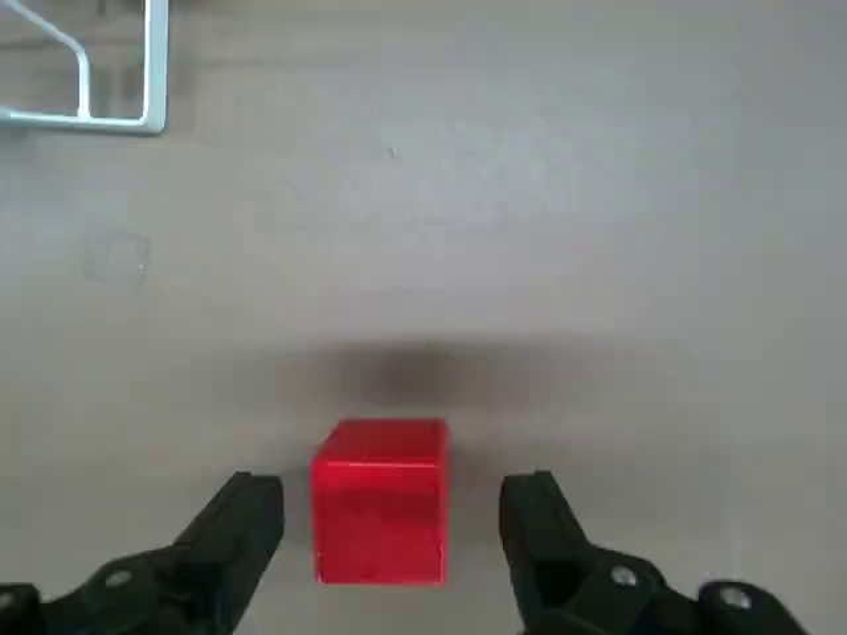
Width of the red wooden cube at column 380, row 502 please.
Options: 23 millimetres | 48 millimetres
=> 48 millimetres
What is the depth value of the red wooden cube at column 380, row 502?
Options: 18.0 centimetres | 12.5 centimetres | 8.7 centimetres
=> 18.0 centimetres
